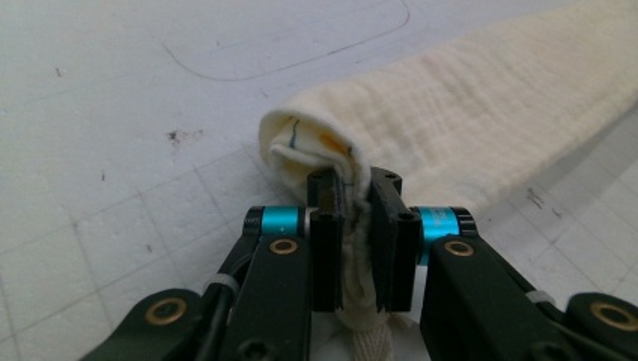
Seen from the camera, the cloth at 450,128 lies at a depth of 11.7 cm.
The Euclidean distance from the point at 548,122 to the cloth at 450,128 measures 4.8 cm.
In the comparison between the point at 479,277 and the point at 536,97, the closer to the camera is the point at 479,277.
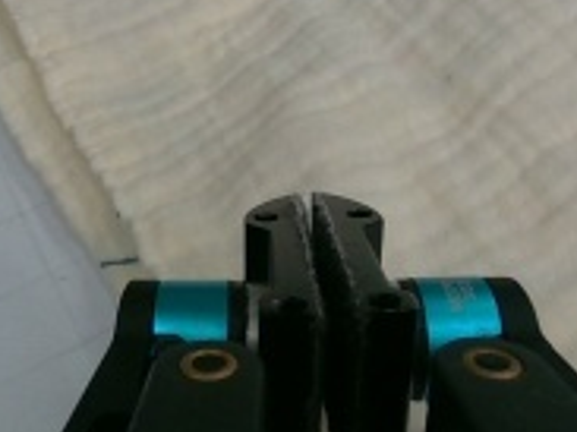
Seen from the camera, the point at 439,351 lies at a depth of 7.2 cm.
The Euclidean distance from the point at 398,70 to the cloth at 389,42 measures 1.2 cm.
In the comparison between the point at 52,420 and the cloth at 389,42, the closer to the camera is the point at 52,420.
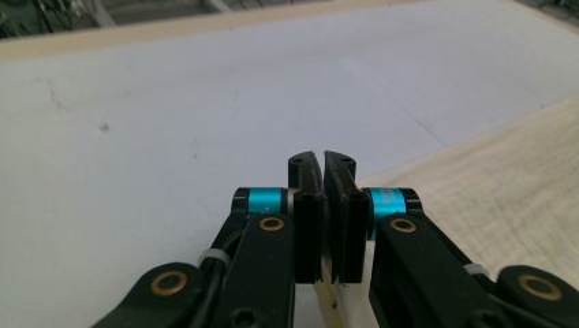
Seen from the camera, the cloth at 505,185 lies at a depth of 18.0 cm.
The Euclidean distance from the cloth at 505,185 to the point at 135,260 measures 20.7 cm.
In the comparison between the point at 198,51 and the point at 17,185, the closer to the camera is the point at 17,185.
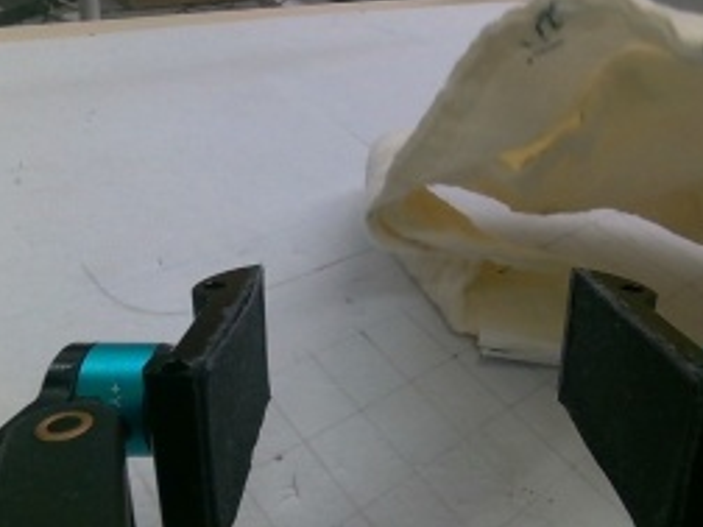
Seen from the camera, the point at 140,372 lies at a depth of 7.7 cm.
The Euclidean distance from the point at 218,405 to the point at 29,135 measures 22.8 cm.
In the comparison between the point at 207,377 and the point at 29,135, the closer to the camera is the point at 207,377.
